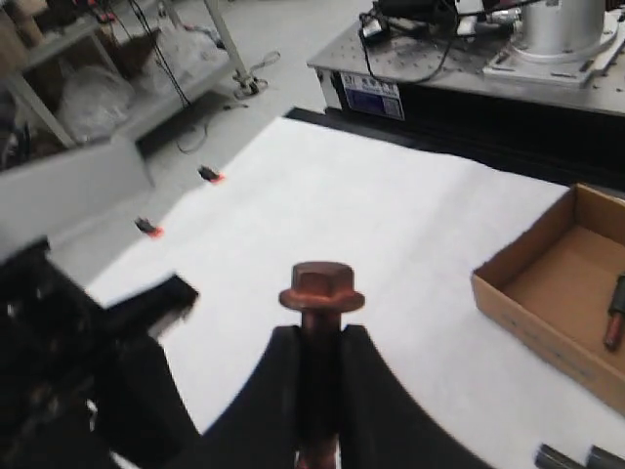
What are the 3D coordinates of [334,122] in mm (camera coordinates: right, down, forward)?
(28, -151, 806)

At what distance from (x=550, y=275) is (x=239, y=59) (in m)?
2.421

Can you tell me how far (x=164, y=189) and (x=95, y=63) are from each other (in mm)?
1019

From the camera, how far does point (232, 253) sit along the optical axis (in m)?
0.652

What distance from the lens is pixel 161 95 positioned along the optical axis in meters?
2.613

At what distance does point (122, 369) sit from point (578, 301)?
407 mm

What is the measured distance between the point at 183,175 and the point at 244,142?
0.336 metres

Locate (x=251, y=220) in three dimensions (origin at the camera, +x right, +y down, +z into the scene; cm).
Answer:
(-9.5, 1.0, 69.0)

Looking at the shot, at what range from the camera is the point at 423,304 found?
49.4 cm

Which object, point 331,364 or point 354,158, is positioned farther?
point 354,158

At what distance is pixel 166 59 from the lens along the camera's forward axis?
263.5 centimetres

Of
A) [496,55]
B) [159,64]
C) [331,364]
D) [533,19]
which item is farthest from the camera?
[159,64]

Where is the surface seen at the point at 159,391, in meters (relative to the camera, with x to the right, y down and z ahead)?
(-0.057, 0.065, 0.176)

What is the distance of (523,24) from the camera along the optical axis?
1.975 feet

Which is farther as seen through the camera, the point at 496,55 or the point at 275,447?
the point at 496,55

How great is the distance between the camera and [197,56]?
103.43 inches

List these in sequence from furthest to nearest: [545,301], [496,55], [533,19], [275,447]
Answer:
1. [496,55]
2. [533,19]
3. [545,301]
4. [275,447]

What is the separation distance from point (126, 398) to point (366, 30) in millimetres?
764

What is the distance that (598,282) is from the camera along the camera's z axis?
0.446 meters

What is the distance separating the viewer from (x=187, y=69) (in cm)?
261.4

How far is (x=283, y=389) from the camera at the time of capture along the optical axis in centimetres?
8.8

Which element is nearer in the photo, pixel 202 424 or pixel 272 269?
pixel 202 424

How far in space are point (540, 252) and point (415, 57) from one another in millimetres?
383
